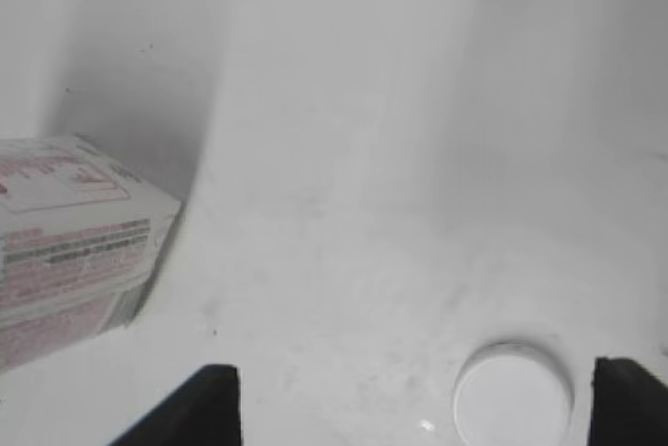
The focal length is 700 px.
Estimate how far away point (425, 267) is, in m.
0.24
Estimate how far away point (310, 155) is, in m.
0.24
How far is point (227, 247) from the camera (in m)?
0.25
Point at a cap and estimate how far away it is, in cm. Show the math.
Position in the image: (512, 402)
Opposite edges: (452, 403), (572, 403)
Size in pixels = 572 - 452 = 120 px
Actual size ≈ 4.0 cm
Distance = focal length · actual size / size in pixels = 700 · 4.0 / 120 = 23.3 cm
